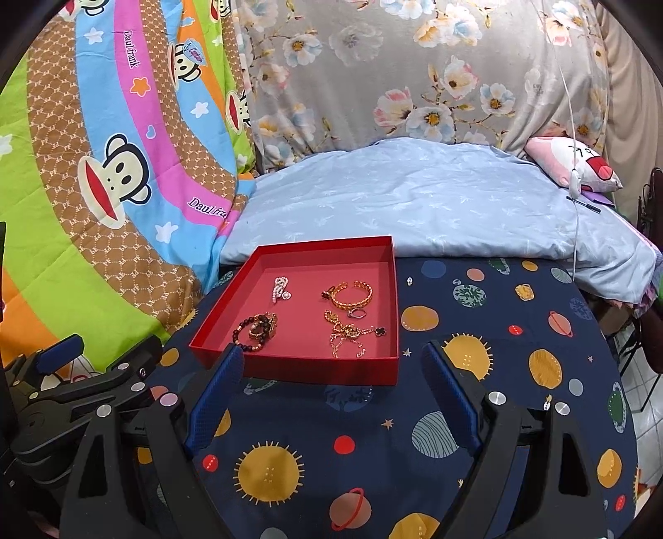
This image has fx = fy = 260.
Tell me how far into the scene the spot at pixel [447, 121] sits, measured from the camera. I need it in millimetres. 876
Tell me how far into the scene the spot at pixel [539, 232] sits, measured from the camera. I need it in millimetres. 381
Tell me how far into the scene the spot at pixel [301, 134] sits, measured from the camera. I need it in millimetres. 1047
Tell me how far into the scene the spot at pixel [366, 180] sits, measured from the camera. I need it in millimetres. 729
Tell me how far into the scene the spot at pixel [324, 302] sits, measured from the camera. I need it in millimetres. 374
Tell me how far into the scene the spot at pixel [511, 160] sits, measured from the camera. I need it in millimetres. 818
